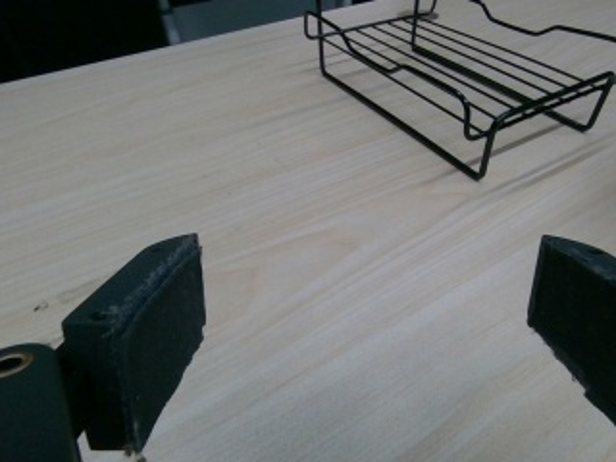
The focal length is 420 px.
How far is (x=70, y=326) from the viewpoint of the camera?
0.063 meters

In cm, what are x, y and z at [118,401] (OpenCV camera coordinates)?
(-2.8, 2.6, 6.4)

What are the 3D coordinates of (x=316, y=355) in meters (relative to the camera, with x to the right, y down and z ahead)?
(0.004, 0.054, 0.181)

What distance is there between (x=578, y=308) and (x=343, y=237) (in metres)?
0.153

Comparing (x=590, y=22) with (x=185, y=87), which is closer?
(x=185, y=87)

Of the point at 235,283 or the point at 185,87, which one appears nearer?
the point at 235,283

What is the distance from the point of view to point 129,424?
0.216 ft

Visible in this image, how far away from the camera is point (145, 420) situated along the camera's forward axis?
0.070 meters

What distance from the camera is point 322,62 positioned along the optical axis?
0.377 m

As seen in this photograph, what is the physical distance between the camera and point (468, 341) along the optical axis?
17.9 cm

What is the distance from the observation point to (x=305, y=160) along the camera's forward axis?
286 mm

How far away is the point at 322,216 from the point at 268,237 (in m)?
0.034

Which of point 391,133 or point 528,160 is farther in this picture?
point 391,133

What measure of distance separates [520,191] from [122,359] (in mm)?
246

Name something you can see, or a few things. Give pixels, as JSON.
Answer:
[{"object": "black wire rack", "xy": [472, 74]}]

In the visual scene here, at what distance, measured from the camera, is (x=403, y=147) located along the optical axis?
0.289 m

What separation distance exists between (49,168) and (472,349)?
0.295 metres

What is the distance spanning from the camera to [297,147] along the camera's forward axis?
0.977ft
